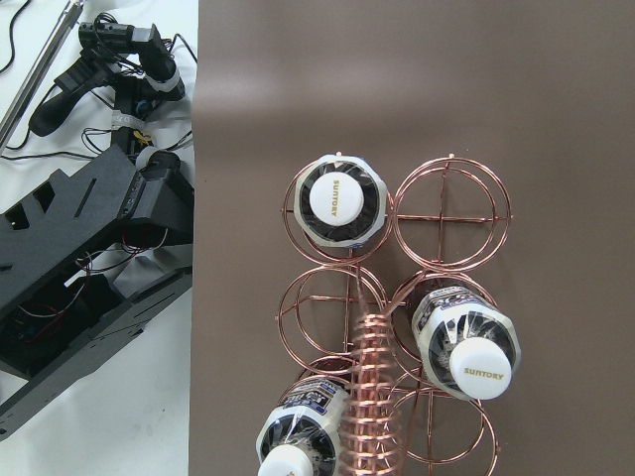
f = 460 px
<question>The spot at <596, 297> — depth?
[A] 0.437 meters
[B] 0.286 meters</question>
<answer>[A] 0.437 meters</answer>
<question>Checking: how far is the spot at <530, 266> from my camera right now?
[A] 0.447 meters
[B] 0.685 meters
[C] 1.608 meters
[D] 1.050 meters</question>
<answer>[A] 0.447 meters</answer>
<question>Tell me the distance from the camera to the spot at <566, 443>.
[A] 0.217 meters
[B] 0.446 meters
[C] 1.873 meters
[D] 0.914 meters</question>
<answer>[B] 0.446 meters</answer>
